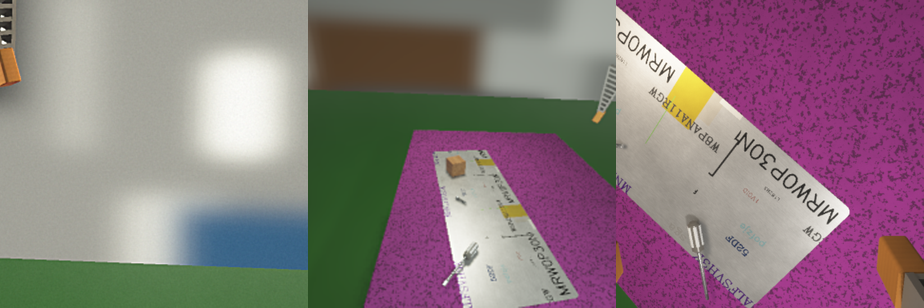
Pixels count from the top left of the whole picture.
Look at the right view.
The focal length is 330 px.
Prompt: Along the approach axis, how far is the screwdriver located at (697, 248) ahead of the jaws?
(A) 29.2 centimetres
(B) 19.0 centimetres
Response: (A)

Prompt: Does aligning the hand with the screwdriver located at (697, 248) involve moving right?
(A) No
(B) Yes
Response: (A)

